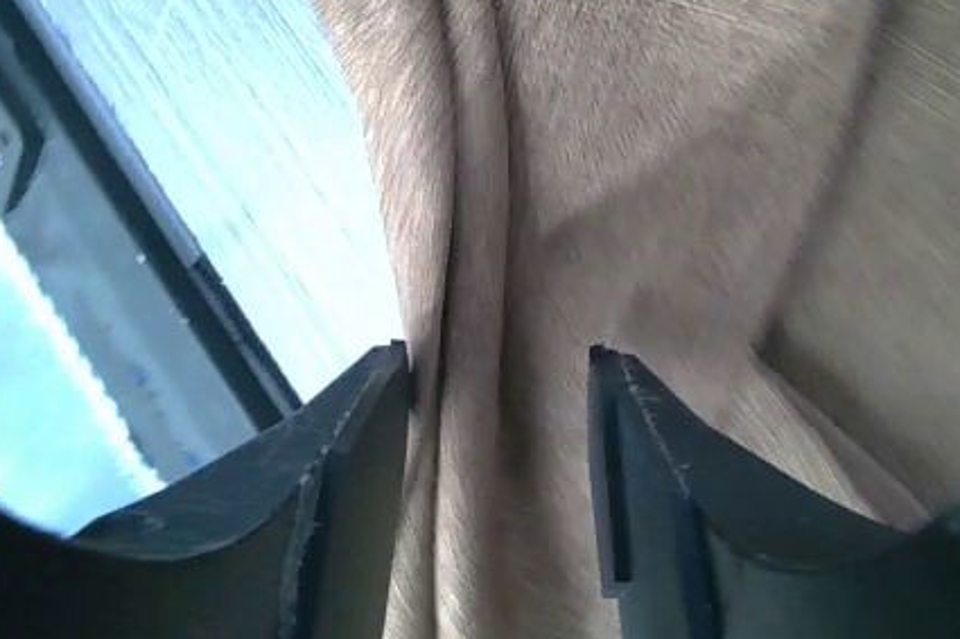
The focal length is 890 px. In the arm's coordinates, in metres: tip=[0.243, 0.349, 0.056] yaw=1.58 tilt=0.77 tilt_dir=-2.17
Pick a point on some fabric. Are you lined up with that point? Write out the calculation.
Fabric: at (681, 84)
Spot straight below the gripper: (606, 297)
Error right in the picture: about 0.009 m
Error up in the picture: about 0.043 m
Picture right, in the arm's axes = (cos(yaw), sin(yaw)) = (cos(1.58), sin(1.58)) = (-0.009, 1.000)
Picture up, in the arm's axes = (-sin(yaw), cos(yaw)) = (-1.000, -0.009)
Move = error right * picture right + error up * picture up = 0.009 * (-0.009, 1.000) + 0.043 * (-1.000, -0.009) = (-0.043, 0.009) m
Target = tip + move = (0.243, 0.349) + (-0.043, 0.009) = (0.200, 0.358) m
Distance to move = sqrt((-0.043)^2 + 0.009^2) = 0.044 m
Lined up (within 0.02 m)? 0.044 >= 0.02, so no
